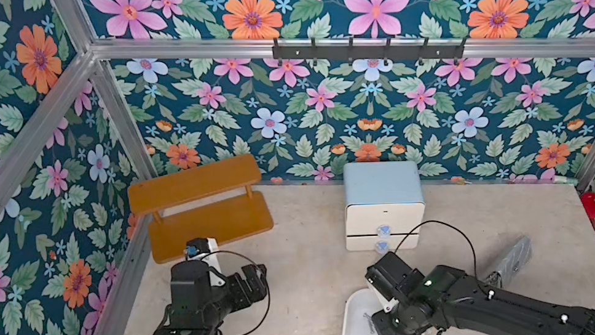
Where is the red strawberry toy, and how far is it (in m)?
(593, 208), 1.195 m
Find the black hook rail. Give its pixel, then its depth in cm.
(313, 51), 93.3 cm
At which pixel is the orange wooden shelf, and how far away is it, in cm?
(249, 214), 116.1 cm
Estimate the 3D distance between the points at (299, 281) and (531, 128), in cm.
69.7
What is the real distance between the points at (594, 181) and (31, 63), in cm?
131.7
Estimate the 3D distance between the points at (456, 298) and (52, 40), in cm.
87.7
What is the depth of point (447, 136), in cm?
116.0
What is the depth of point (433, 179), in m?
1.254
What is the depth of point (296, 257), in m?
1.076
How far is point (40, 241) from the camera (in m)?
0.838
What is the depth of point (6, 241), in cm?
75.4
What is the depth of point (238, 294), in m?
0.789
